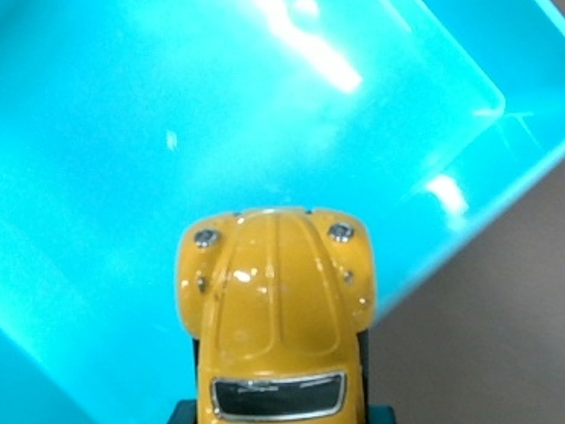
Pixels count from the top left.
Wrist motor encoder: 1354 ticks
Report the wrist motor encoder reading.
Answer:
1354 ticks
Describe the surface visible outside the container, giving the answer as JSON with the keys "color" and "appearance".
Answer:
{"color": "greyish brown", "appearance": "plain and smooth"}
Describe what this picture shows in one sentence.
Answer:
A yellow-orange toy car with a dark windshield is seen from above at the bottom of the view, over a shiny bright blue plastic bin on a greyish brown surface.
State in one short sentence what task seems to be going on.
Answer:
A toy car seems to be being moved over a blue bin, perhaps to be placed in it or after being picked up from it.
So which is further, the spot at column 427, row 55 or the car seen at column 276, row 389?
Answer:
the spot at column 427, row 55
